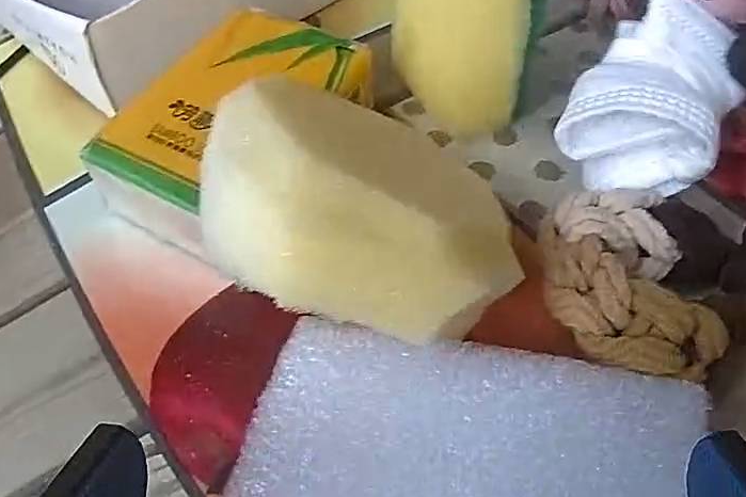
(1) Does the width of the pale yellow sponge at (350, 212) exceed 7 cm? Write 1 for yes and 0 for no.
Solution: 0
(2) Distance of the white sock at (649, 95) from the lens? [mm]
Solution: 146 mm
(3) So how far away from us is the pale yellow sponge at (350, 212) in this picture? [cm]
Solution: 12.0 cm
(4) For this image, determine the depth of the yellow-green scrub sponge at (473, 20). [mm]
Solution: 160 mm
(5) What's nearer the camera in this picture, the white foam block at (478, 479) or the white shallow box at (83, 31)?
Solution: the white foam block
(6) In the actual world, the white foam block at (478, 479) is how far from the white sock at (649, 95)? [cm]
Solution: 9.6 cm
